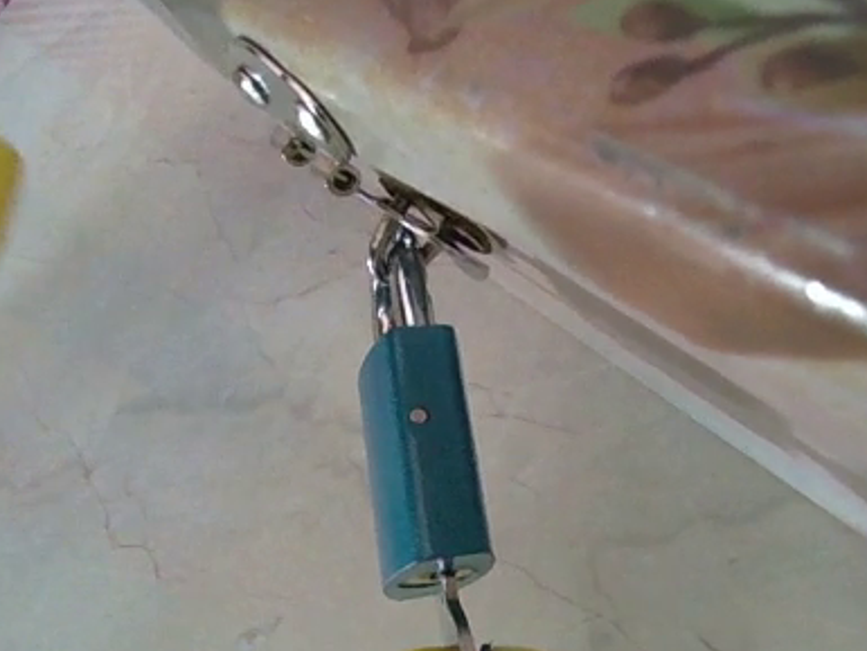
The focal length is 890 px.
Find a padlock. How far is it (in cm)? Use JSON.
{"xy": [426, 487], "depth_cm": 8.5}
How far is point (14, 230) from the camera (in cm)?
34.8
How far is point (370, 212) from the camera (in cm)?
20.5
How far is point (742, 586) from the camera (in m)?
0.116
